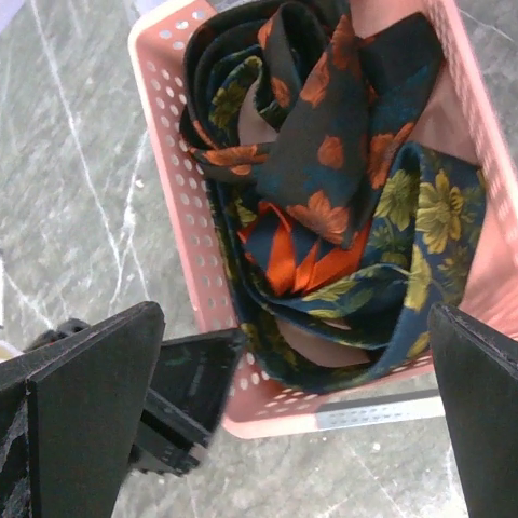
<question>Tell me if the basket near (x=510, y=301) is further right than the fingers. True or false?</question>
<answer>True</answer>
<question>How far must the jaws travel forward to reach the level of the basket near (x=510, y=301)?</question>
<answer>0.086 m</answer>
